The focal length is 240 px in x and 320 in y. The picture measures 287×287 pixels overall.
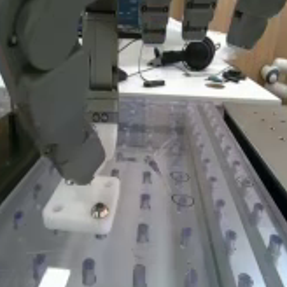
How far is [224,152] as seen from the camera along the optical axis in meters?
0.219

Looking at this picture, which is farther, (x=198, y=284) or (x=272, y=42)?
(x=272, y=42)

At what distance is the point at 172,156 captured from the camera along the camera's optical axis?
8.29 inches

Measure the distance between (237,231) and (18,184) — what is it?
144 millimetres

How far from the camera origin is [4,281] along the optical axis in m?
0.108

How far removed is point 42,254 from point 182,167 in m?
0.115

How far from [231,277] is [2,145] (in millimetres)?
184

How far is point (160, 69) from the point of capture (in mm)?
903

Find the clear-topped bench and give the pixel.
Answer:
(139, 261)

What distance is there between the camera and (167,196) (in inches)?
6.44

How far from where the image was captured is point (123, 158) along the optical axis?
0.670ft

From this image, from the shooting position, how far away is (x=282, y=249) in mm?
130

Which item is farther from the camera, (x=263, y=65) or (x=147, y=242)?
(x=263, y=65)

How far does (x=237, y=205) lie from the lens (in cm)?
15.9

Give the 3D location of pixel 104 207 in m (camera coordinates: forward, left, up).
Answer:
(0.138, 0.023, -0.027)

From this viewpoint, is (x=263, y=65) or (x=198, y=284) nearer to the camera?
(x=198, y=284)

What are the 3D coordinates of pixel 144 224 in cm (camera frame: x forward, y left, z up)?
(14.1, 0.0, -3.6)

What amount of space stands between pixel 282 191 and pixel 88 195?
141 mm

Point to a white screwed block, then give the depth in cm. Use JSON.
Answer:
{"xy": [77, 212], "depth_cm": 13.6}
